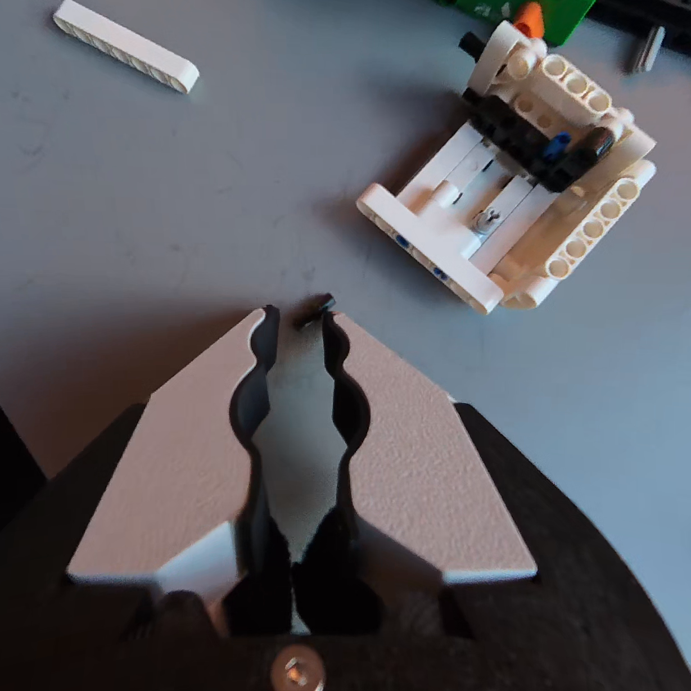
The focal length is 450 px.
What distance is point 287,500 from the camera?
0.147 metres

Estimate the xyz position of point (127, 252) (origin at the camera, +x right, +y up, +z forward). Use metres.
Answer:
(-0.077, 0.032, 0.153)

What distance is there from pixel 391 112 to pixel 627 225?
3.62 inches

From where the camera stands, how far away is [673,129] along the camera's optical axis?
17.6 cm

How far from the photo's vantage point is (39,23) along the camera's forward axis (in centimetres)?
16.1

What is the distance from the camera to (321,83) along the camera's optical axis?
0.551 feet

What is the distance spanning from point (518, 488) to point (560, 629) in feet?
0.075

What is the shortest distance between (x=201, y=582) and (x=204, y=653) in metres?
0.017

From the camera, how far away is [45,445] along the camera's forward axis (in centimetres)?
14.2

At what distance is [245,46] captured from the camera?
16.7 cm

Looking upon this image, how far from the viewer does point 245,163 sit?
0.530 feet

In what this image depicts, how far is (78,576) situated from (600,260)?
0.578 ft

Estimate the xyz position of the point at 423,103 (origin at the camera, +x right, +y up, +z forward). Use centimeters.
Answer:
(2.7, 8.7, 17.0)

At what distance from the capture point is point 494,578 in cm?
6.4

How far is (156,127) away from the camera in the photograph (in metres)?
0.160

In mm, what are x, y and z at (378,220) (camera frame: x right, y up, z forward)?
(9, 40, 149)
